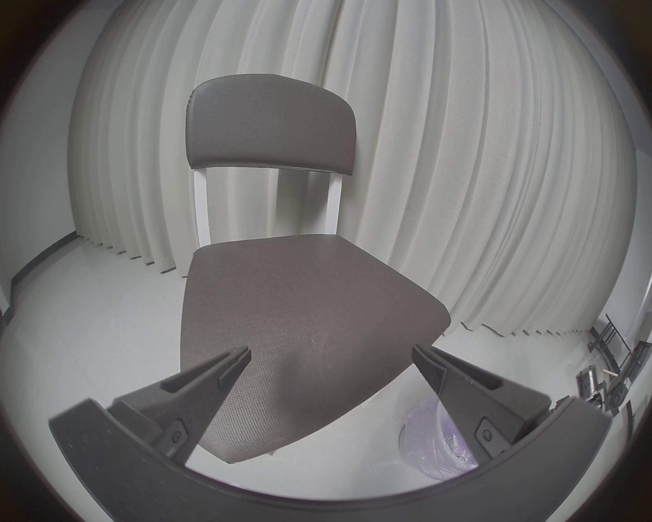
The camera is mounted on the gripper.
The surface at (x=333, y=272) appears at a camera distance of 300 mm.
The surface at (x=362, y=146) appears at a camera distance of 483 mm.
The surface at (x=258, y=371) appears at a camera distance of 133 mm.
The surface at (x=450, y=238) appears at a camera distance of 533 mm.
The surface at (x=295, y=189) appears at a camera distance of 561 mm.
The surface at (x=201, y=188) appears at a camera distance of 298 mm.
